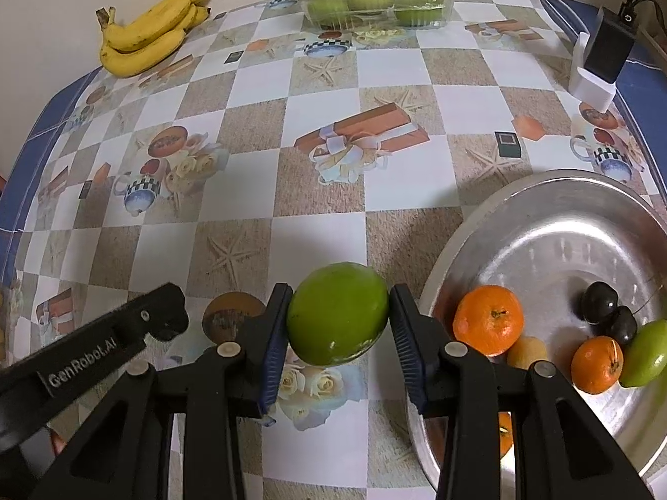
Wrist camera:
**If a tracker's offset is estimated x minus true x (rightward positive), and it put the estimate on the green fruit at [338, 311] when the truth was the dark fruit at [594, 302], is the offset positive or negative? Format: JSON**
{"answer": "negative"}

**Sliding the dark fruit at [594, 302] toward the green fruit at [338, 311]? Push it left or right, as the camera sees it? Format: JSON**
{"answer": "left"}

